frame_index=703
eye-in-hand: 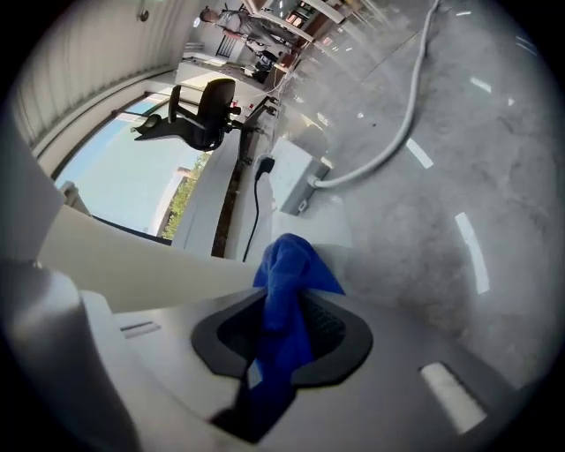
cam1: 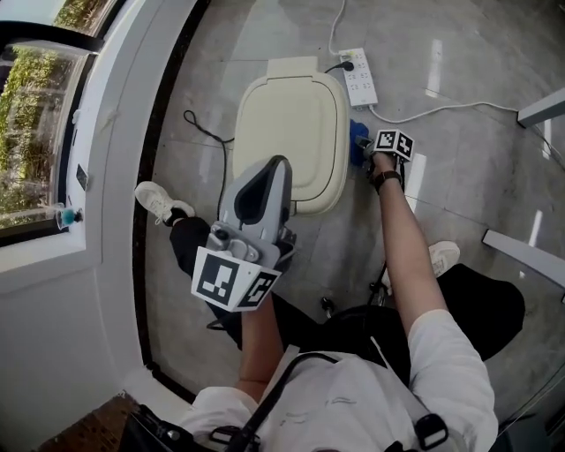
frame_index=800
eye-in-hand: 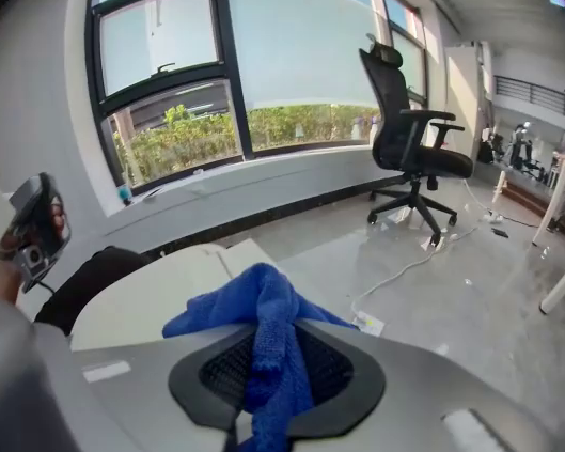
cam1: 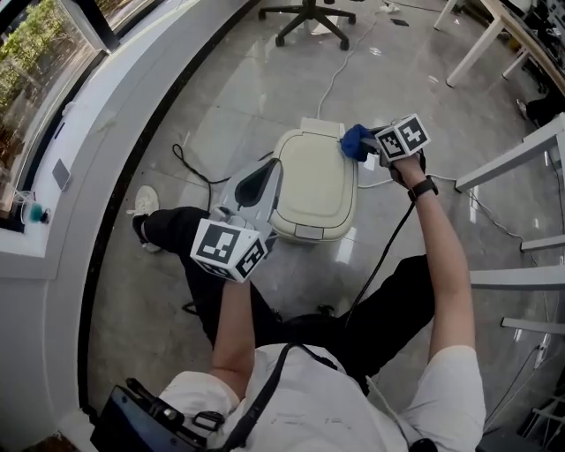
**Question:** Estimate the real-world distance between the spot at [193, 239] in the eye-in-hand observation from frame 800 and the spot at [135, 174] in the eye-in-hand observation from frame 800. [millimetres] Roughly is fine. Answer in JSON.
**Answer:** {"answer_mm": 650}

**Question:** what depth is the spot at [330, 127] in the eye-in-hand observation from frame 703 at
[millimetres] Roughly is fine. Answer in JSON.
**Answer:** {"answer_mm": 190}

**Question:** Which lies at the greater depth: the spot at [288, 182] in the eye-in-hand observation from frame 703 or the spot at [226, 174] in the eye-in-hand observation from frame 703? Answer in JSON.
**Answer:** {"answer": "spot at [226, 174] in the eye-in-hand observation from frame 703"}

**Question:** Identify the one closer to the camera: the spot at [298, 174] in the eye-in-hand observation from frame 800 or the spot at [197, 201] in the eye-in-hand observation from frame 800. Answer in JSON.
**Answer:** {"answer": "spot at [197, 201] in the eye-in-hand observation from frame 800"}

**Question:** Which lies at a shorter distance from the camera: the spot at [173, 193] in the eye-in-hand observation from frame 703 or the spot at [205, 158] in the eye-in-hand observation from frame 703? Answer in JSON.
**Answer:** {"answer": "spot at [173, 193] in the eye-in-hand observation from frame 703"}

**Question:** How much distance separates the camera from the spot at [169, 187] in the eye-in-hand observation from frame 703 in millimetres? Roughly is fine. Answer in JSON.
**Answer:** {"answer_mm": 1131}

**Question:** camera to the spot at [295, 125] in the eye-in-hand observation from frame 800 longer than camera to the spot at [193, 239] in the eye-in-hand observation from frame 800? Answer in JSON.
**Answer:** {"answer": true}

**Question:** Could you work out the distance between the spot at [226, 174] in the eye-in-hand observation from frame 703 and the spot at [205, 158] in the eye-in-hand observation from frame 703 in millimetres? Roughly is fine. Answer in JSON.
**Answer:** {"answer_mm": 700}

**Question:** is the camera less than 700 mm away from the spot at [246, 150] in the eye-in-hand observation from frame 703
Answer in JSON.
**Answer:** {"answer": false}

